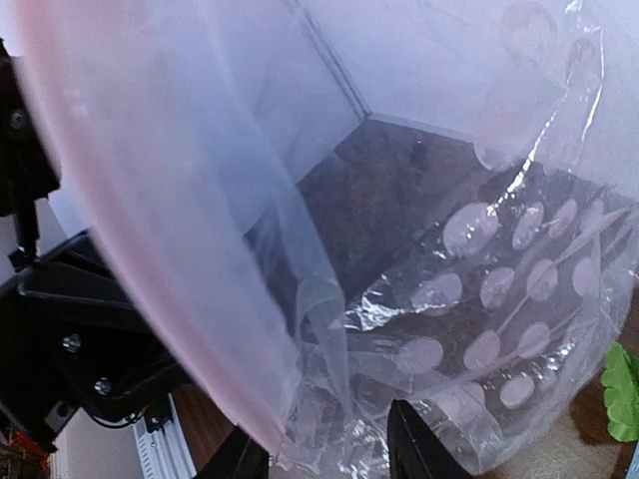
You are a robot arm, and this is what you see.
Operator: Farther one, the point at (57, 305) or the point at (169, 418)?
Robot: point at (169, 418)
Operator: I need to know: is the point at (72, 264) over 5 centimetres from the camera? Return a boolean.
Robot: true
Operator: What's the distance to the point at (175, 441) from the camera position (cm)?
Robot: 46
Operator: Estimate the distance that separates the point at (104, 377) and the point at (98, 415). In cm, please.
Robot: 2
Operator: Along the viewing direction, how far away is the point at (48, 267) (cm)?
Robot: 9
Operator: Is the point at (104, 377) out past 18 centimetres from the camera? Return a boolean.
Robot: false
